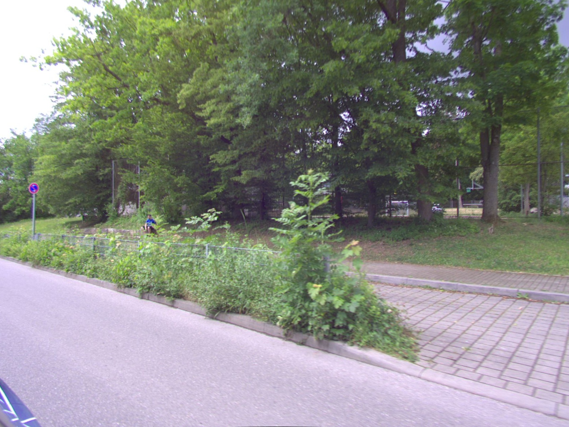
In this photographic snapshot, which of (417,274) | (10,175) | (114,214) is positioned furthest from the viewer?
(10,175)

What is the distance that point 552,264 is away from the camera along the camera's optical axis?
331 inches

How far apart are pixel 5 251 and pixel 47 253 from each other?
502 cm

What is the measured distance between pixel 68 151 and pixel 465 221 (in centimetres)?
2592

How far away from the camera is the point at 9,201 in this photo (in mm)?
64334

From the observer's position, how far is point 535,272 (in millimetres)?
7892

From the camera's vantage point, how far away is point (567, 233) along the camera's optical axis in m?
11.9

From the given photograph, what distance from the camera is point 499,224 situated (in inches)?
499

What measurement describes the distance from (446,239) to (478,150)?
9.61 ft

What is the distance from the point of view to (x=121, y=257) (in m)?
7.65

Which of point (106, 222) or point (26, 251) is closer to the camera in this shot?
point (26, 251)

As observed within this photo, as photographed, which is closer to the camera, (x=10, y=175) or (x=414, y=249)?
(x=414, y=249)

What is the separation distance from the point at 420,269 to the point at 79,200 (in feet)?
80.2

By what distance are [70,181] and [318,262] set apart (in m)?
22.5

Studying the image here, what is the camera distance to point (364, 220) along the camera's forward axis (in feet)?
49.4

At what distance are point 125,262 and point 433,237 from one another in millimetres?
9383

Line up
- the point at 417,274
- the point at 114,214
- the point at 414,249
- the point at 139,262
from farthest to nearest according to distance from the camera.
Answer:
the point at 114,214 > the point at 414,249 > the point at 417,274 > the point at 139,262

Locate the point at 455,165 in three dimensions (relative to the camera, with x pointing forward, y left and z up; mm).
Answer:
(12391, -5930, 1619)

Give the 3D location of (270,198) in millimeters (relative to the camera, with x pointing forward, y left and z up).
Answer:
(18507, 730, 751)

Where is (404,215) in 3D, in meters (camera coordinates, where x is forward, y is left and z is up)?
(15.93, -5.38, -0.07)

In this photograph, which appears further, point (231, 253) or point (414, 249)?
point (414, 249)

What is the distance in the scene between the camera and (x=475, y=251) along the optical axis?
10197 mm

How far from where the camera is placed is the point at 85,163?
27.0 m
